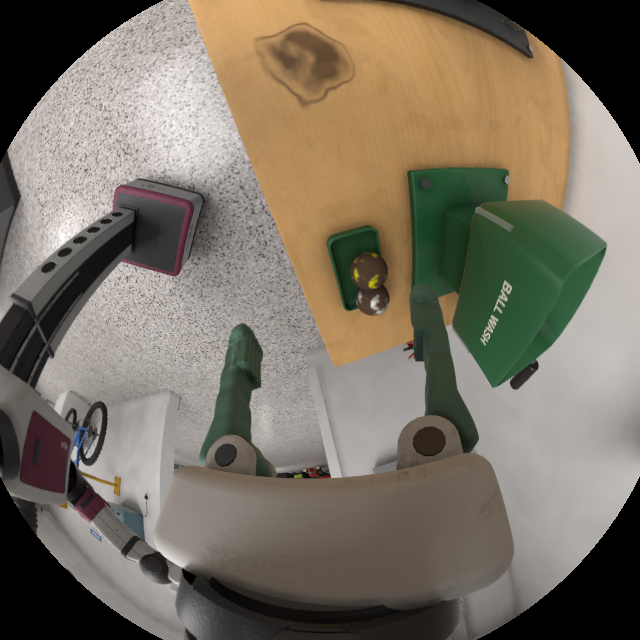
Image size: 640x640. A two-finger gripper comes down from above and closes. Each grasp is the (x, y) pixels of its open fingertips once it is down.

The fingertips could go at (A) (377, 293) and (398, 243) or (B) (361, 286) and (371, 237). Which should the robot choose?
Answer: B

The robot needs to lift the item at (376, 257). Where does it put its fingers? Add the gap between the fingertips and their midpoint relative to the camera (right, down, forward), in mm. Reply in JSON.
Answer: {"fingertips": [[341, 279], [385, 248]], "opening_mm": 63, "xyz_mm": [50, -64, 235]}

